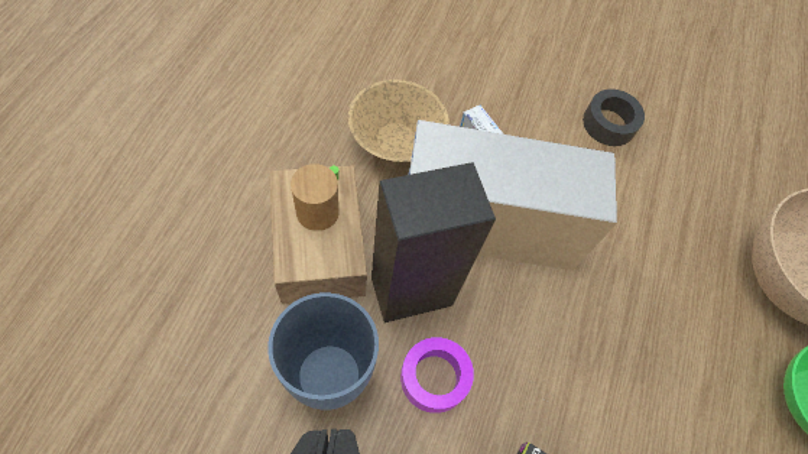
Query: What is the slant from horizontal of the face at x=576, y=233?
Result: about 90°
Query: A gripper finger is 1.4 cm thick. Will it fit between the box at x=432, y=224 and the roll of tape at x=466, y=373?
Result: yes
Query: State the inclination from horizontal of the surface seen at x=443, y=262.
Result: about 90°
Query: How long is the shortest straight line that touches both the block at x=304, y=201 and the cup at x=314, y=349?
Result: about 2.8 cm
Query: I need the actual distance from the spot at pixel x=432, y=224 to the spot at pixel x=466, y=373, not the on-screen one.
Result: about 13.9 cm
